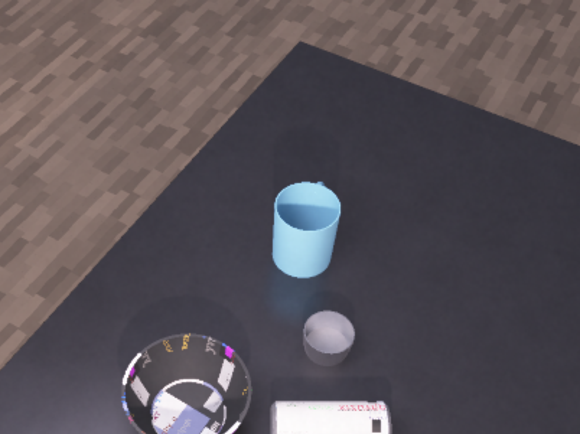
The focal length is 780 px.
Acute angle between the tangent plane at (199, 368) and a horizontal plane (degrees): 61 degrees
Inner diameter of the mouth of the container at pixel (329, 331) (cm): 6.0 cm
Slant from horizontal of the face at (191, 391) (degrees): 0 degrees
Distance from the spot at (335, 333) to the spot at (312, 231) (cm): 13.7 cm
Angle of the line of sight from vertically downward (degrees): 41 degrees
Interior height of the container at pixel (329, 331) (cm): 3.2 cm
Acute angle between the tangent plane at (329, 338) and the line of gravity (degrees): 90 degrees
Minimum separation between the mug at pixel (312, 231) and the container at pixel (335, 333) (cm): 8.0 cm
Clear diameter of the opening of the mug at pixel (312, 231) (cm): 8.2 cm
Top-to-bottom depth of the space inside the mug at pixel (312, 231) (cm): 9.7 cm
